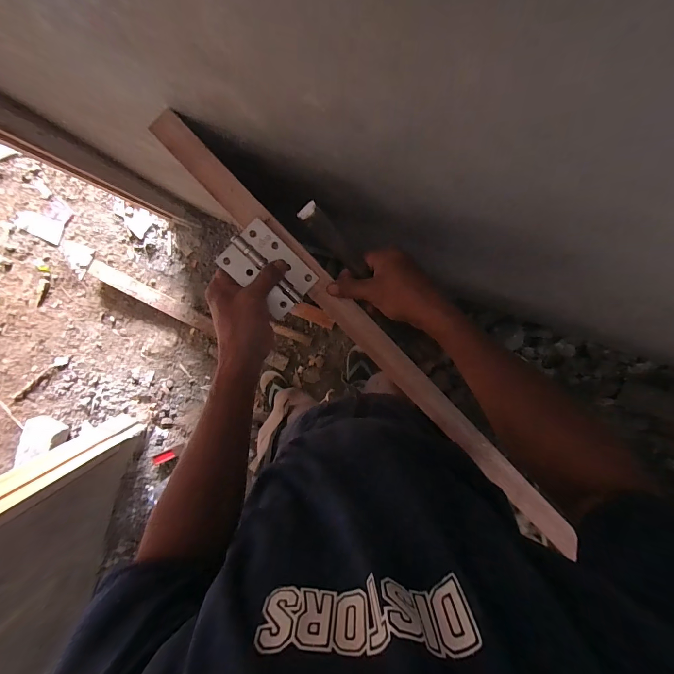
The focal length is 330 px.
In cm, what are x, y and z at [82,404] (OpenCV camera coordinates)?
(-102.3, 27.3, 133.9)

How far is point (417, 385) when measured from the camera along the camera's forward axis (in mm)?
436

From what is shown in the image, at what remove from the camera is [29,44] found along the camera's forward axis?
339 millimetres

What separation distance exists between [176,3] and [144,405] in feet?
4.604

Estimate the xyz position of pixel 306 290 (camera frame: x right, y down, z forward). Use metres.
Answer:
(-0.038, -0.057, 0.408)

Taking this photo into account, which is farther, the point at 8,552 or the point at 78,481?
the point at 78,481

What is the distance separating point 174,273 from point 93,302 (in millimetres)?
359

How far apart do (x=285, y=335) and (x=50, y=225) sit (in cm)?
101.3

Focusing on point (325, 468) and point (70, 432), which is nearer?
point (325, 468)

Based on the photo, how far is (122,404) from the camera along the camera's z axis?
1.325 meters

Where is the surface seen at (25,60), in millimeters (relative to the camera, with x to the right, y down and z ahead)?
(-351, -312, 376)

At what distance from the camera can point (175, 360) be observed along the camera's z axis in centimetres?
134.7

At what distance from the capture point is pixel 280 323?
1.292 meters

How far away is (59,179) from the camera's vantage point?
4.124ft

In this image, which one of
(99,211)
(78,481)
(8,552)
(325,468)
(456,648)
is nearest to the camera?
(456,648)

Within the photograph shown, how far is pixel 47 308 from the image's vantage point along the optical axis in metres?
1.333

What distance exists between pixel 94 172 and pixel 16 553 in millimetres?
954

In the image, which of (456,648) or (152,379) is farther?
(152,379)

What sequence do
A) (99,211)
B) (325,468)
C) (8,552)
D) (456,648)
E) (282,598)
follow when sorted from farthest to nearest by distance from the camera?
(99,211), (8,552), (325,468), (282,598), (456,648)

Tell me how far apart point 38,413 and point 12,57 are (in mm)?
1426

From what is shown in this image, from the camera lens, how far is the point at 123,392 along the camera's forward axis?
4.344ft

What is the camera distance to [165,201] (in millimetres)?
985

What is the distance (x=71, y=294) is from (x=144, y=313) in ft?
1.002
